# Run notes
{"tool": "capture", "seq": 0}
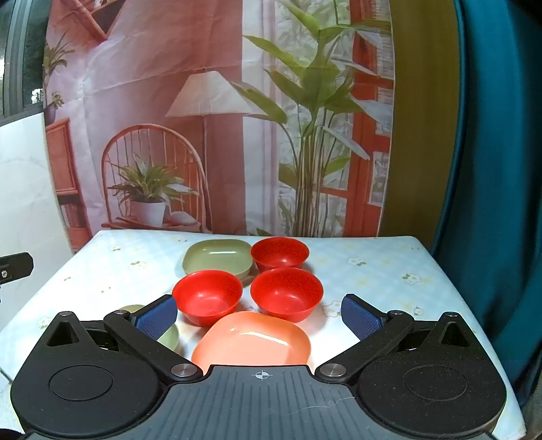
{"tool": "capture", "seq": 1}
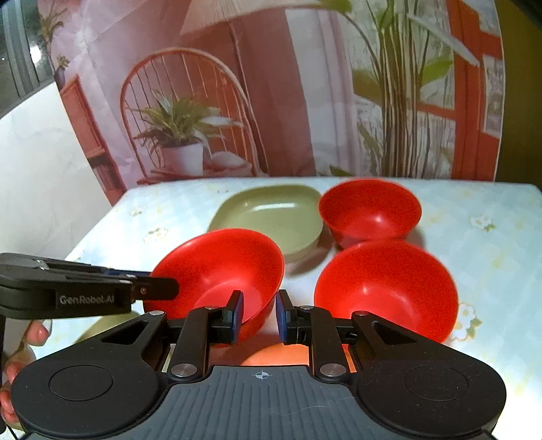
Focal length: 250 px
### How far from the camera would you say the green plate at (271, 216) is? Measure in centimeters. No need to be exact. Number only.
36

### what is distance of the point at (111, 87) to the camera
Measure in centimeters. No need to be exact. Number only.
53

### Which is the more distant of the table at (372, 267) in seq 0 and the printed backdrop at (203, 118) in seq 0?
printed backdrop

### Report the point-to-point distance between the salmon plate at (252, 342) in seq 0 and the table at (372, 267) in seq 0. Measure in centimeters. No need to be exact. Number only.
33

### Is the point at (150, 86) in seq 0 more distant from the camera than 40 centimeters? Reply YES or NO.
YES

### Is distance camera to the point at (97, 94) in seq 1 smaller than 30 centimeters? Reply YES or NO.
NO

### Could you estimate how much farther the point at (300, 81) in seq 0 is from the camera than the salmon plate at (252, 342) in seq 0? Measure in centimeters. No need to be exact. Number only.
19

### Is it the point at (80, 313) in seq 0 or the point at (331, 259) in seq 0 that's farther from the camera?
point at (331, 259) in seq 0

